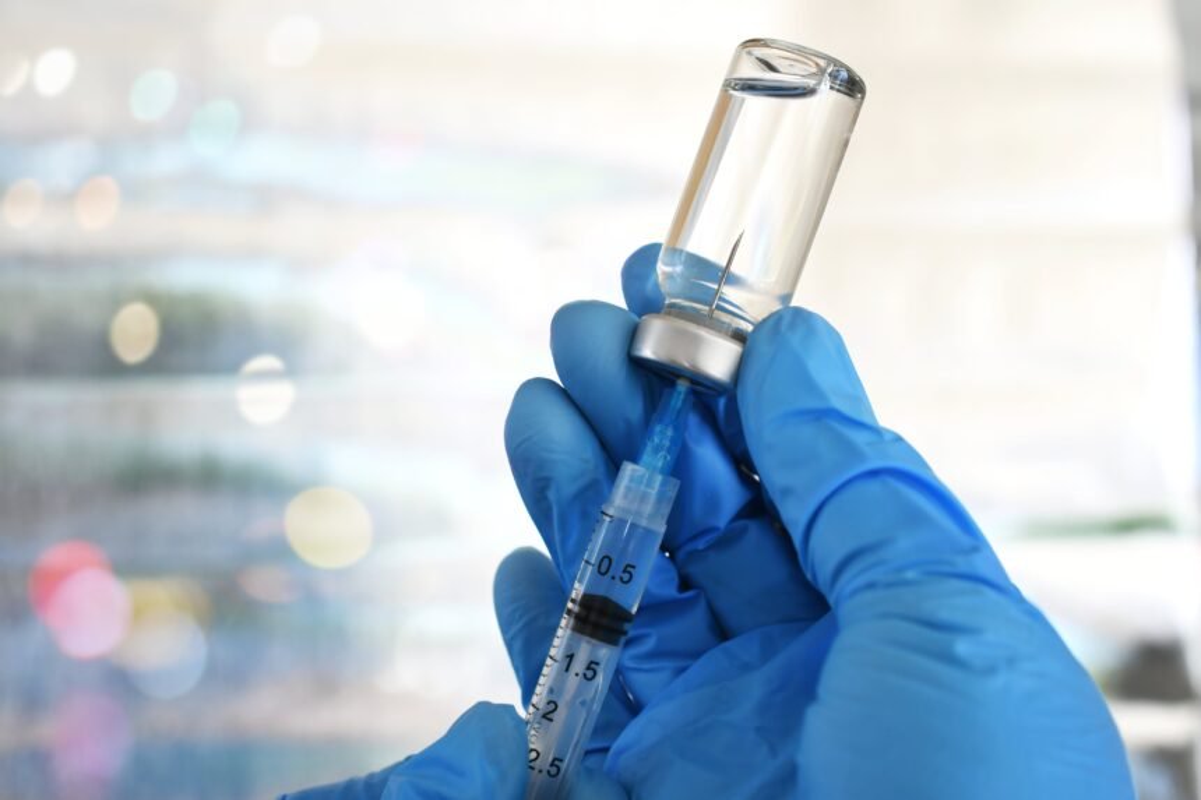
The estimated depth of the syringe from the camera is 28.6 cm.
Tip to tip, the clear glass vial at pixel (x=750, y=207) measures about 6.3 cm.
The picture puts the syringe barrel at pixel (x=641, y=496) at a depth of 28.5 cm.
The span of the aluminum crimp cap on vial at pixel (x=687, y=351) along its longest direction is 1.9 cm.
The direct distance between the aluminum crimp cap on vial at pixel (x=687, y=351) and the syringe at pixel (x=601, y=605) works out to 4.7 cm.
